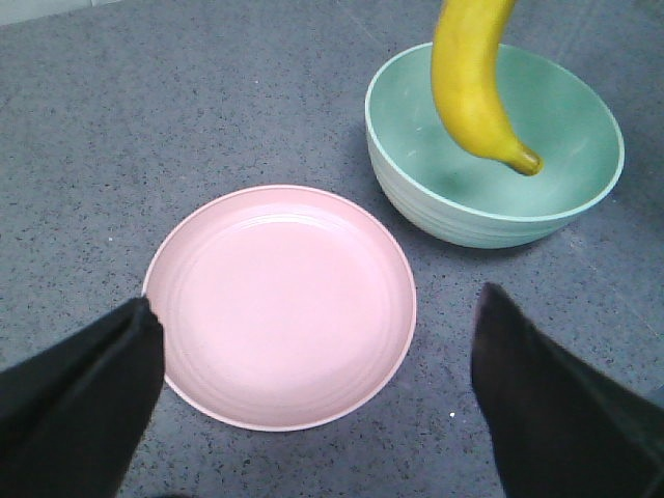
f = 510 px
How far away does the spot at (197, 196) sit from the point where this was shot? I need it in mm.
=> 446
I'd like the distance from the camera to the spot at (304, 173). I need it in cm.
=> 47.1
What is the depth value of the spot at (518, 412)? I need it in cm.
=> 9.2
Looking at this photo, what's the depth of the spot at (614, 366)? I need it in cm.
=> 38.2
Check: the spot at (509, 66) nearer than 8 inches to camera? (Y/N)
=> N.
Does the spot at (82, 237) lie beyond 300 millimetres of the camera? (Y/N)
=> Y.
